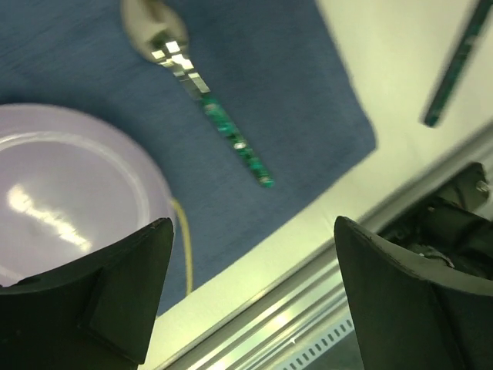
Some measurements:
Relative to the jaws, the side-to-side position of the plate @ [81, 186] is one hundred fifty-one millimetres to the left.
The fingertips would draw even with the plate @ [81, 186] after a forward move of eighty-five millimetres.
